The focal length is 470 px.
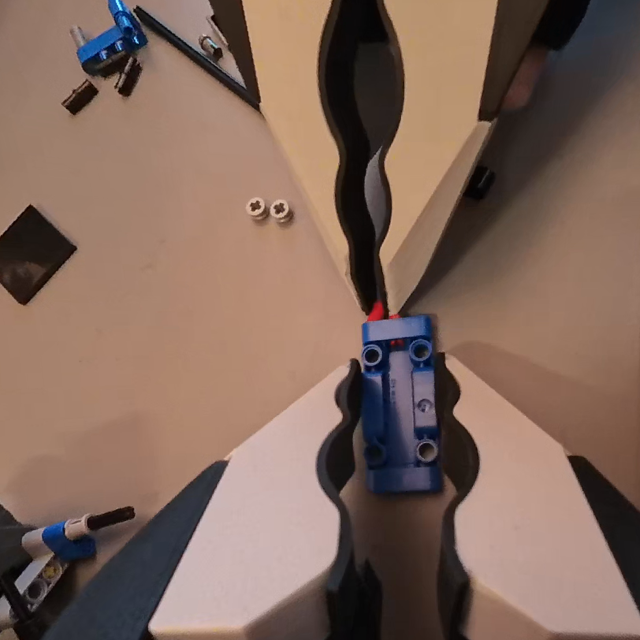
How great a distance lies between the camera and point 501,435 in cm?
9.2

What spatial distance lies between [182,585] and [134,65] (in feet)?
0.76

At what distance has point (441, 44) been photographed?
11.0 cm

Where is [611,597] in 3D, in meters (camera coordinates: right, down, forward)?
(0.041, 0.039, 0.054)

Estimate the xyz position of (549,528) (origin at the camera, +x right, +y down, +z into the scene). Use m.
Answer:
(0.038, 0.034, 0.067)

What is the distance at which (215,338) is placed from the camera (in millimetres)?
182

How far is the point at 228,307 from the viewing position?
7.27 inches

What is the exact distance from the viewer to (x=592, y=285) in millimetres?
141

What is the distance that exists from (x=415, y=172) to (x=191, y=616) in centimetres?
10.7

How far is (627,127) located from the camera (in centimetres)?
15.8

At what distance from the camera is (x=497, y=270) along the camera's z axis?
15.4 centimetres

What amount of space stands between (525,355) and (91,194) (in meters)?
0.19

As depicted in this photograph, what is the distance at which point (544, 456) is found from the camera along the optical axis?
84 millimetres

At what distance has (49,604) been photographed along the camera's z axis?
0.16 meters

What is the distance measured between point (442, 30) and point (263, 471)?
98 millimetres

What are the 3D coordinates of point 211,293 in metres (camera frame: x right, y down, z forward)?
(-0.039, -0.007, 0.190)
